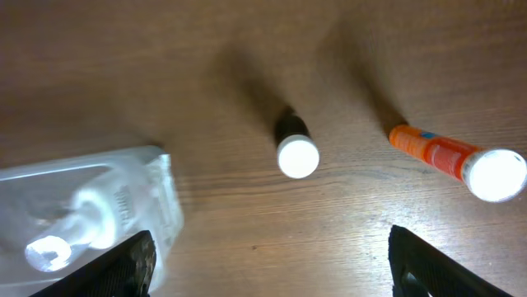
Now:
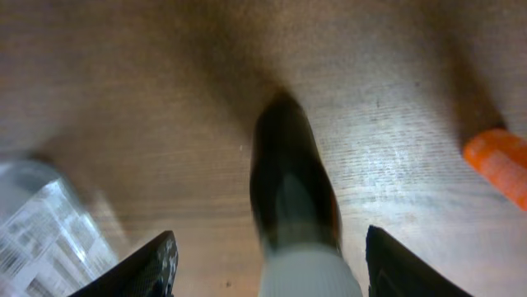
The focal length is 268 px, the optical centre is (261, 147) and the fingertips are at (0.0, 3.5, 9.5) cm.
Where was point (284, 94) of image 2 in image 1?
[288, 106]
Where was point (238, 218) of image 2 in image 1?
[264, 186]
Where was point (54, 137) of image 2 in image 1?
[160, 134]
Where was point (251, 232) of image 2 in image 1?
[273, 198]
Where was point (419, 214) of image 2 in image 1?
[375, 184]
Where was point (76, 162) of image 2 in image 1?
[172, 148]
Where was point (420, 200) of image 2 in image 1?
[373, 173]
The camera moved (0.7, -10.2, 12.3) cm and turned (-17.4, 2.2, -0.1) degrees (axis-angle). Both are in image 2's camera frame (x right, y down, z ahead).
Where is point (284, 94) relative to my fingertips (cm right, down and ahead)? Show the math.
Match in image 1: (288, 106)
Lens distortion: small
Corrected for the turn = (288, 106) rotated by (17.4, -2.2, 0.1) degrees = (280, 16)
Disparity in y = 16 - 94 = -78 px
Pixels from centre = 16 - 147 = -131 px
Depth = (focal length * move down - pixels from centre * move ahead) / disparity = (268 * (-10.2) - (-131) * 12.3) / (-78) = (-2733.6 - (-1611.3)) / (-78) = -1122.3 / (-78) = 14.4 cm
Right of the camera = (x - centre x) * depth / focal length = (284 - 261) * 14.4 / 268 = 1.2 cm
Down from the camera = (y - centre y) * depth / focal length = (94 - 147) * 14.4 / 268 = -2.8 cm
Offset = (right, down, depth) - fingertips = (1.2, -2.8, 14.4) - (0.0, 3.5, 9.5) = (1.2, -6.3, 4.9) cm
If I closed now, would that point be between the fingertips? no
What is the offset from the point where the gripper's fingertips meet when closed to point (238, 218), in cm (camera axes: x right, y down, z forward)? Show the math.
Match in image 1: (264, 186)
Lens distortion: small
Corrected for the turn = (264, 186) rotated by (17.4, -2.2, 0.1) degrees = (254, 104)
Disparity in y = 104 - 218 = -114 px
Pixels from centre = 104 - 147 = -43 px
Depth = (focal length * move down - pixels from centre * move ahead) / disparity = (268 * (-10.2) - (-43) * 12.3) / (-114) = (-2733.6 - (-528.9)) / (-114) = -2204.7 / (-114) = 19.3 cm
Right of the camera = (x - centre x) * depth / focal length = (238 - 261) * 19.3 / 268 = -1.7 cm
Down from the camera = (y - centre y) * depth / focal length = (218 - 147) * 19.3 / 268 = 5.1 cm
Offset = (right, down, depth) - fingertips = (-1.7, 5.1, 19.3) - (0.0, 3.5, 9.5) = (-1.7, 1.6, 9.8) cm
If I closed now, would that point be between the fingertips? no
